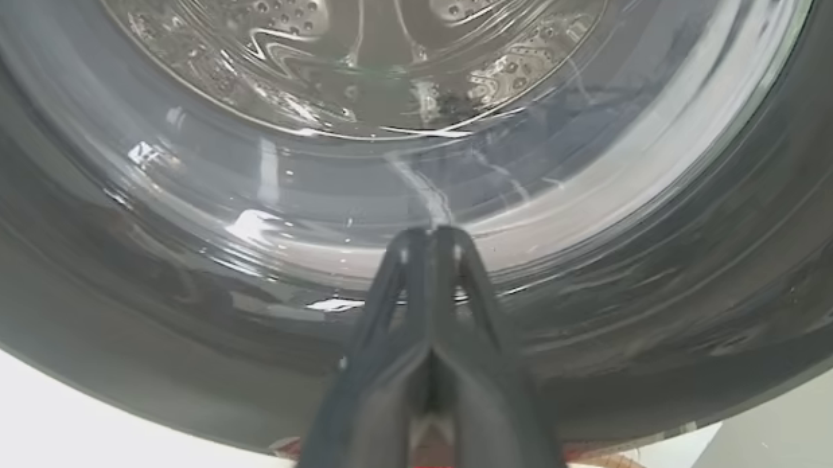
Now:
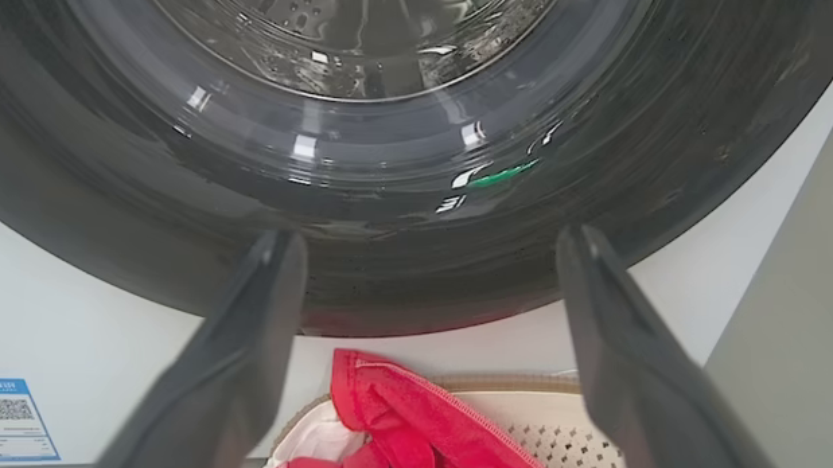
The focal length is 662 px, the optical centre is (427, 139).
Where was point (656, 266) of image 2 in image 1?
hidden
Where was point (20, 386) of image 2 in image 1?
out of view
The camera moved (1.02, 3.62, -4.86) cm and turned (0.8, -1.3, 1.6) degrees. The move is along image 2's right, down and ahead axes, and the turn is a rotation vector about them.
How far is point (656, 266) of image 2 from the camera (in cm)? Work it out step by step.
Same point in image 1: hidden, so can't triangulate
Depth by eye ≈ 46.1 cm
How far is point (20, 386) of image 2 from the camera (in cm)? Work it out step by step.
Same point in image 1: out of view, so can't triangulate
Depth by eye ≈ 47.2 cm
